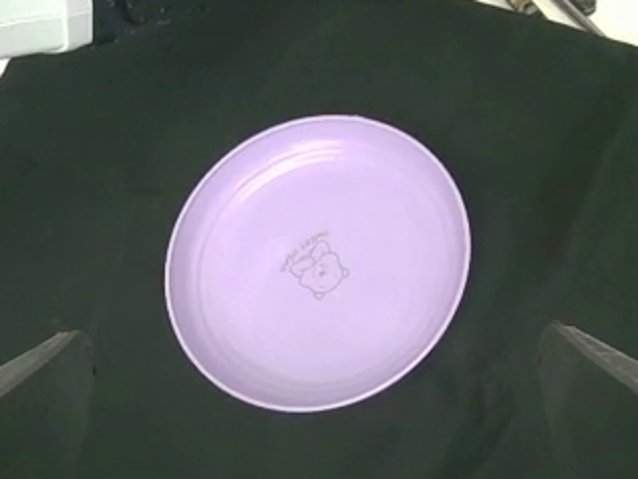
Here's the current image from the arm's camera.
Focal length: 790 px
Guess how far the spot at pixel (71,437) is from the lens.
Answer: Maybe 13.8 cm.
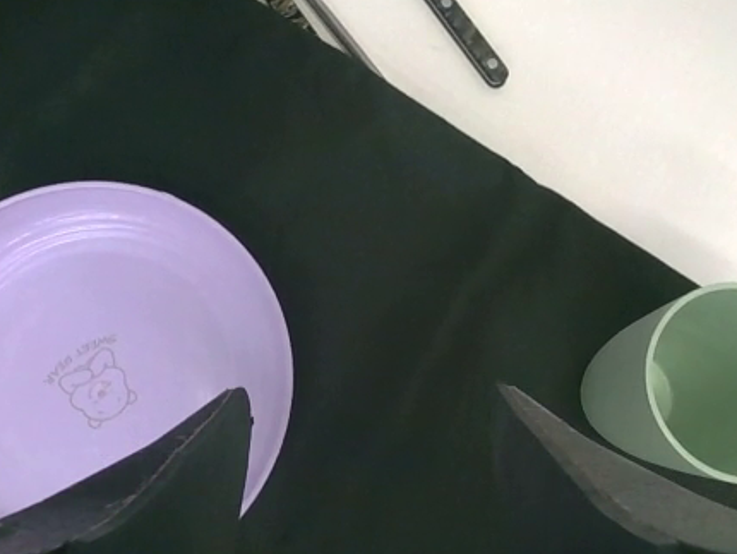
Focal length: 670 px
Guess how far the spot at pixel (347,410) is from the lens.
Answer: Maybe 33.9 cm.
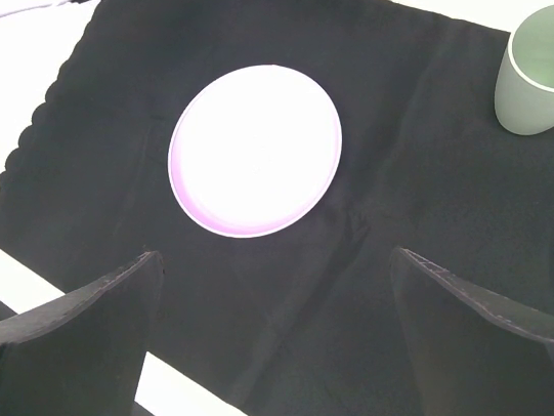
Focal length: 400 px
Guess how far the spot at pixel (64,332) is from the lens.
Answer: Maybe 8.3 cm.
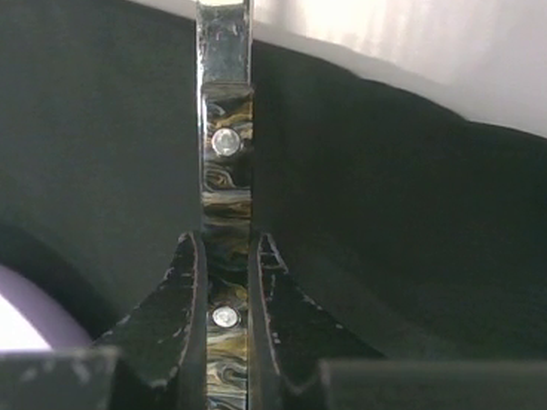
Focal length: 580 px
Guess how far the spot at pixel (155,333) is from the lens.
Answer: Maybe 8.3 cm.
